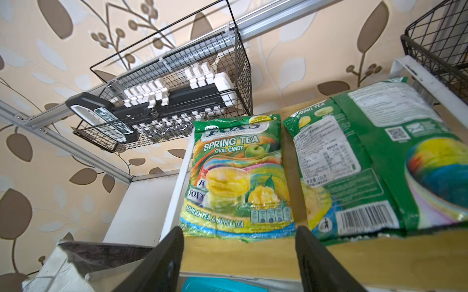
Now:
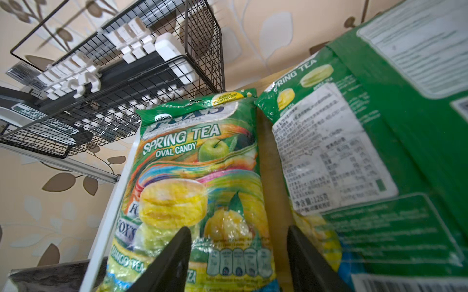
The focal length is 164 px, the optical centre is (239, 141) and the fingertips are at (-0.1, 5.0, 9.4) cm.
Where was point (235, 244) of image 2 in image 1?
[268, 206]
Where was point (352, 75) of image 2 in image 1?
[343, 113]
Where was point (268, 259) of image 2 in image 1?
[289, 212]
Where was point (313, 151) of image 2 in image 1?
[319, 150]
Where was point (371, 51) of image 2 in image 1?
[353, 103]
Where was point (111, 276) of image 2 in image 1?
[186, 222]
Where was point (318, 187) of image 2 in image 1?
[320, 172]
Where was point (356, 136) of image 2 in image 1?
[343, 143]
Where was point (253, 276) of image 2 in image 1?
[280, 221]
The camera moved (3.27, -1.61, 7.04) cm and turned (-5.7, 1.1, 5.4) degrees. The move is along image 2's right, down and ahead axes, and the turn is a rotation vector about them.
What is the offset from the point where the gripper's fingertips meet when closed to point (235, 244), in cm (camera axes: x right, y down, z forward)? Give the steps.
In image 1: (268, 206)
Lens distortion: small
Corrected for the turn = (268, 206) rotated by (5.7, -1.1, -5.4) degrees = (269, 185)
Shift in y = 185 − 244 = -59 px
Pixels from centre = 185 − 141 = 44 px
Depth = (focal length × move down − pixels from centre × move ahead) / shift = (164 × (-1.61) − 44 × 7.04) / (-59) = (-264.04 − 309.76) / (-59) = -573.8 / (-59) = 9.7 cm
Right of the camera ≈ -0.2 cm
Down from the camera ≈ 5.7 cm
Offset = (right, down, depth) − fingertips = (-0.2, 5.7, 9.7) − (-0.1, 5.0, 9.4) = (-0.1, 0.7, 0.3) cm
Between the fingers? yes
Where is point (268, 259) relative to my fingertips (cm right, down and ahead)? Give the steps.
In image 1: (289, 212)
Lens distortion: small
Corrected for the turn = (289, 212) rotated by (5.7, -1.1, -5.4) degrees = (289, 188)
Shift in y = 188 − 259 = -71 px
Pixels from centre = 188 − 141 = 47 px
Depth = (focal length × move down − pixels from centre × move ahead) / shift = (164 × (-1.61) − 47 × 7.04) / (-71) = (-264.04 − 330.88) / (-71) = -594.92 / (-71) = 8.4 cm
Right of the camera ≈ 1.5 cm
Down from the camera ≈ 5.6 cm
Offset = (right, down, depth) − fingertips = (1.5, 5.6, 8.4) − (-0.1, 5.0, 9.4) = (1.6, 0.6, -1.0) cm
Between the fingers? yes
